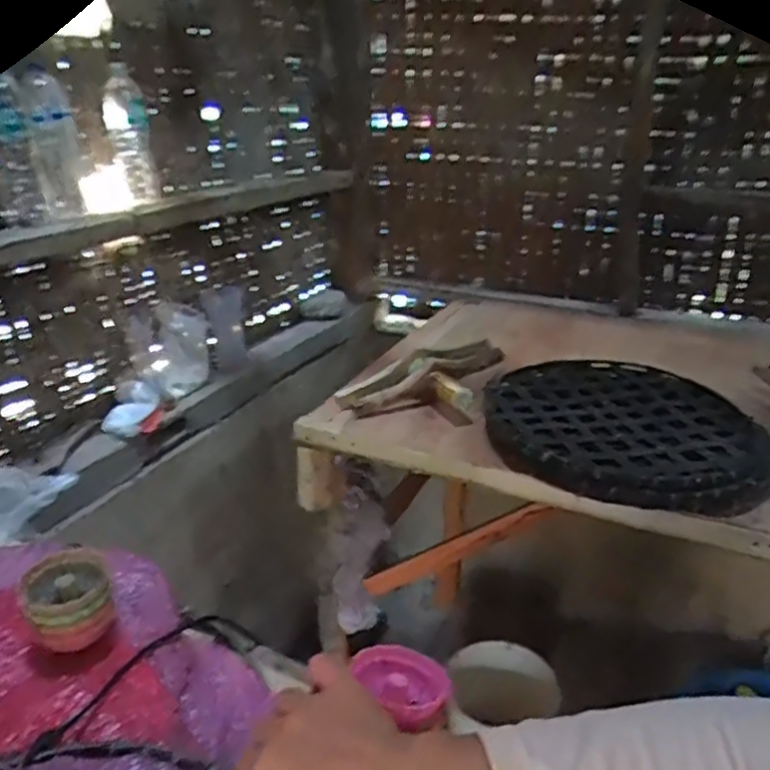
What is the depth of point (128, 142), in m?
1.158
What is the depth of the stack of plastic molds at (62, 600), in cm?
52.2
